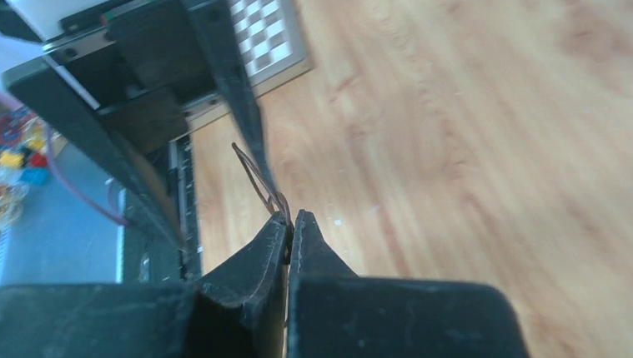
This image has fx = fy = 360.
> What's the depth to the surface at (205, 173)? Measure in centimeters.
About 58.0 centimeters
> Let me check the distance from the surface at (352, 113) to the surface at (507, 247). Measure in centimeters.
About 25.6 centimeters
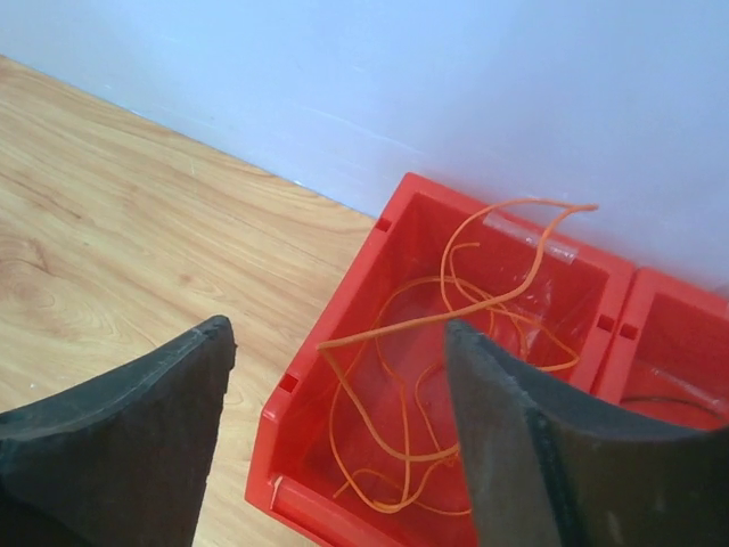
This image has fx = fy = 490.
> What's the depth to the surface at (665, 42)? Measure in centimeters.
About 14.9 centimeters
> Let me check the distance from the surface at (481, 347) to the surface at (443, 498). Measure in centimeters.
About 18.2 centimeters
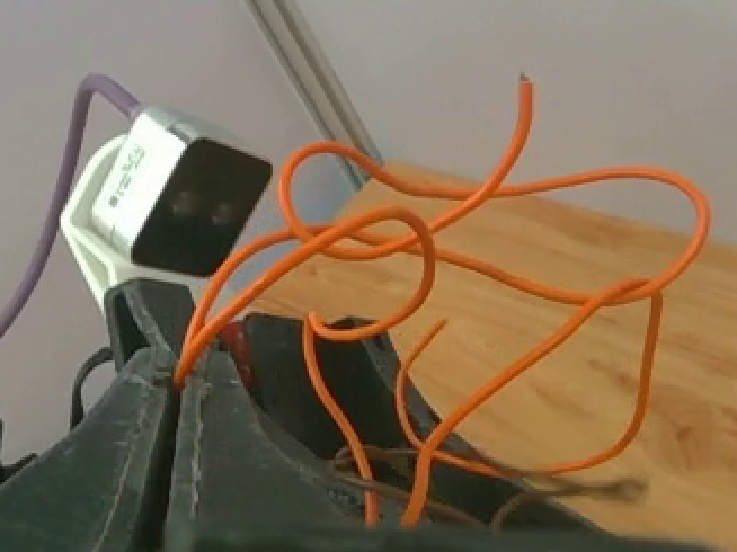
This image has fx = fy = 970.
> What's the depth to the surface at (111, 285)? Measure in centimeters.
About 25.1 centimeters
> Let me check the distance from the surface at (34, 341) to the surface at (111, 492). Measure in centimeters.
About 80.1 centimeters
